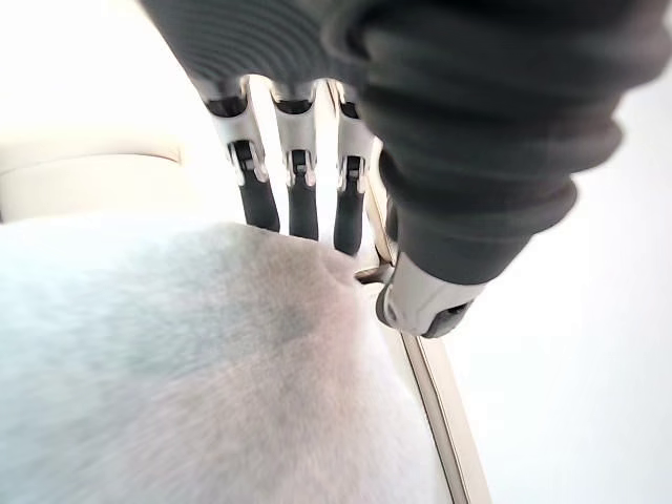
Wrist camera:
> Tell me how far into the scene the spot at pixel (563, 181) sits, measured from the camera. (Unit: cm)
5.4 cm.
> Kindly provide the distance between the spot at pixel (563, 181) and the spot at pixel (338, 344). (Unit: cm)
8.7 cm.
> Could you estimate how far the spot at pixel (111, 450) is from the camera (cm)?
8.2 cm.
